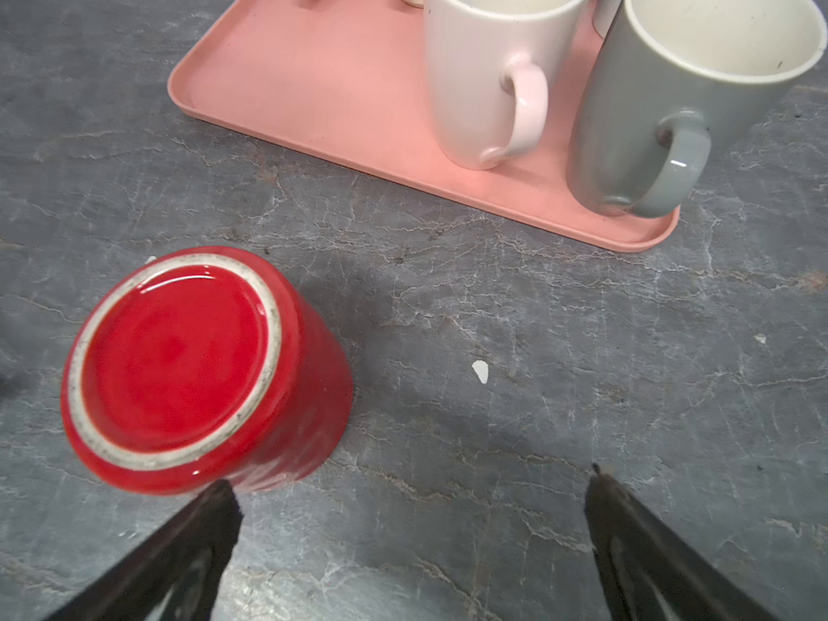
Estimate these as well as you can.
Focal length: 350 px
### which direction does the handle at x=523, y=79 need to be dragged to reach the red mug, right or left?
left

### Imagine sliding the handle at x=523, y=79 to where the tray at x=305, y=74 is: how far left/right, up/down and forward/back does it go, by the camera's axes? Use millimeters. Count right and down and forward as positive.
(-137, -83, 134)

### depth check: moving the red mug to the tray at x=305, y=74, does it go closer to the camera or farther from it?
farther

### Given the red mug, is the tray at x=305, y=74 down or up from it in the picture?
up

